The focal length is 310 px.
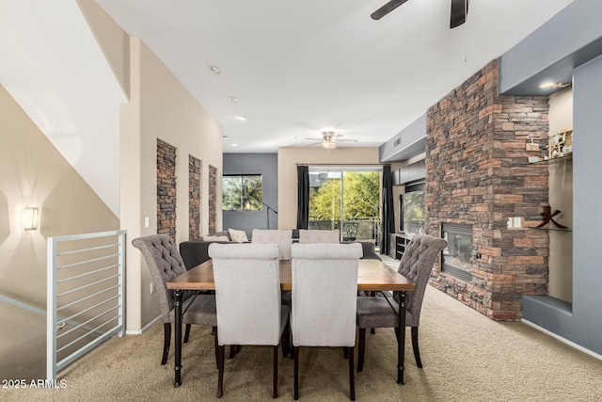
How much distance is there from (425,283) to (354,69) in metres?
2.53

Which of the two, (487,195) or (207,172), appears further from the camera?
(207,172)

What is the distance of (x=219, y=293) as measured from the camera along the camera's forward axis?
6.44ft

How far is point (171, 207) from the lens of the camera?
12.7 ft

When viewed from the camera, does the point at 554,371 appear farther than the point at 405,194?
No

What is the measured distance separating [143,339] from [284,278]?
5.27 feet

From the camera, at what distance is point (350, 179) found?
835 cm

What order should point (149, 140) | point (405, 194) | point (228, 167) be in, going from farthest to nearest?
point (228, 167) > point (405, 194) > point (149, 140)

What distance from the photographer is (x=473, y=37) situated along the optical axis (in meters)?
2.92

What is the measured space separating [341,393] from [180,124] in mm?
3543

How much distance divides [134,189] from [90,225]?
3.83 ft

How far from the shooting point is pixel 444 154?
4465mm

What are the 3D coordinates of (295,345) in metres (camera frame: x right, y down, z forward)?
(-0.03, 0.93, 2.00)

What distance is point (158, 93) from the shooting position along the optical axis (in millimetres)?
3383

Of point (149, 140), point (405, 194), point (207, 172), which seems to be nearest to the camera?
point (149, 140)

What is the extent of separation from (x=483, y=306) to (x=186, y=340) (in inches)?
125

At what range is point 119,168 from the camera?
9.79ft

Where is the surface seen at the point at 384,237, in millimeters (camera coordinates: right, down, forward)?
(2194, 967, 8148)

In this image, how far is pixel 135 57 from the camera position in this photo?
2.98 metres

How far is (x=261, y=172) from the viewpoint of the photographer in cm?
872

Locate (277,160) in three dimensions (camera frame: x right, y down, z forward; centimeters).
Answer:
(-68, -114, 875)

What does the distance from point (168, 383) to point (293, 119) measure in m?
4.46

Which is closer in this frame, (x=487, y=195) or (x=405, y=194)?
(x=487, y=195)
